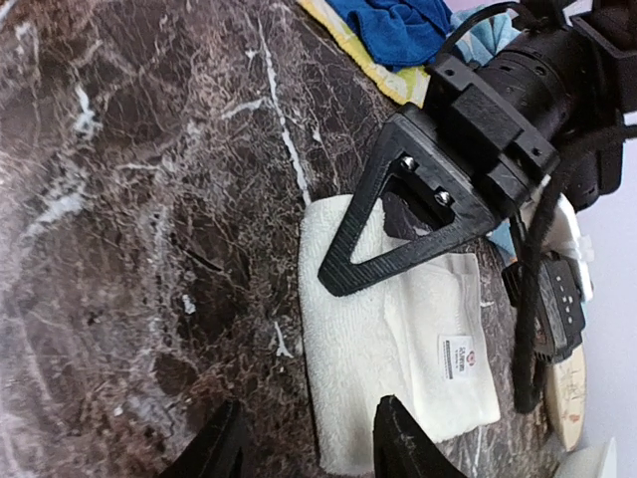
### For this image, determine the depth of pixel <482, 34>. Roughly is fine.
Around 13in

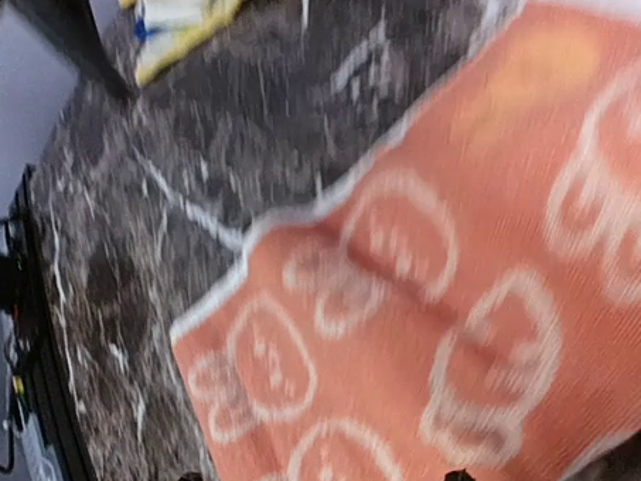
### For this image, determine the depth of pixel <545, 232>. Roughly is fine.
Around 5in

